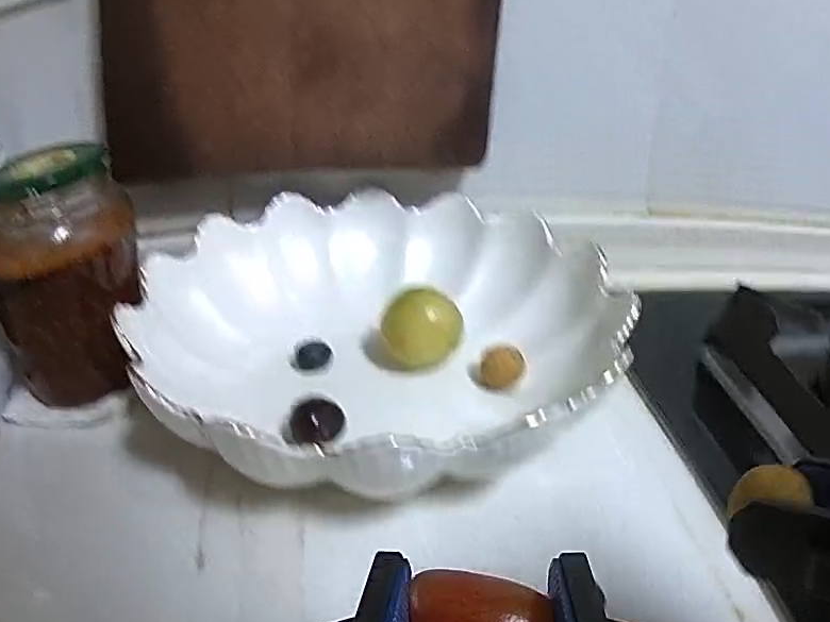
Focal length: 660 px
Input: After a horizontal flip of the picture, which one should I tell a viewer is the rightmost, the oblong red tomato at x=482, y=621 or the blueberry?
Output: the blueberry
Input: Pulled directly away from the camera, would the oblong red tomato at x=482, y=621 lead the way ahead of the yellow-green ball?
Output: no
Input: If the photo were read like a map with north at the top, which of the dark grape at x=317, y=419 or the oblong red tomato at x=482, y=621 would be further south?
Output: the oblong red tomato
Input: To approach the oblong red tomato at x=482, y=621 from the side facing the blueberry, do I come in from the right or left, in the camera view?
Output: left
